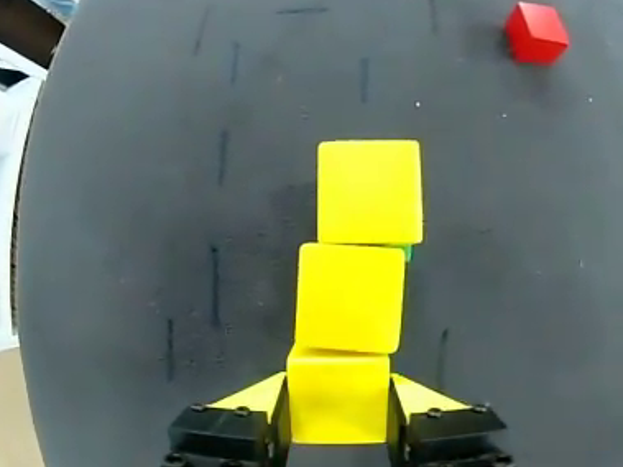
object width the yellow cubes at [369, 191]: 1.2 inches
the yellow cubes at [369, 191] depth from viewpoint: 3.8 inches
